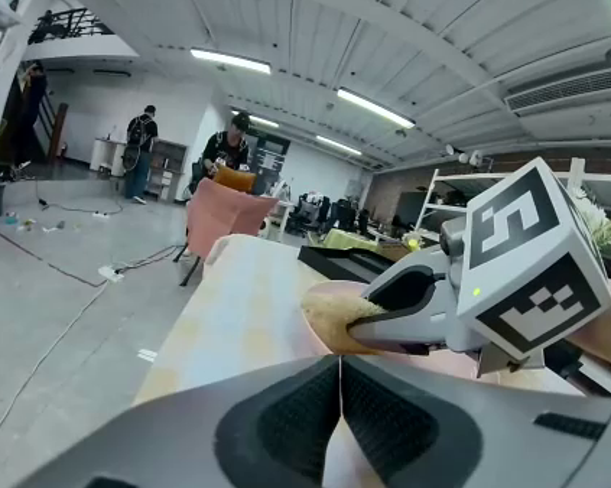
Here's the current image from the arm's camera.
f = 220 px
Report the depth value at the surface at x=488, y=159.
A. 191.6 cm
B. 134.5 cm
A
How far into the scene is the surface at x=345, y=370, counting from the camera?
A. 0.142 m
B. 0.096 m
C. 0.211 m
B
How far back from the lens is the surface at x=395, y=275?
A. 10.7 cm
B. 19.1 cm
B
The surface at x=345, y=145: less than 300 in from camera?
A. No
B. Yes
B
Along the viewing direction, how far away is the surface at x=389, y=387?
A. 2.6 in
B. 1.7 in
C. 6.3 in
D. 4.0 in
A
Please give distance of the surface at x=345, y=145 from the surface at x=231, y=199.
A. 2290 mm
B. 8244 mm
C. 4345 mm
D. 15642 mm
C
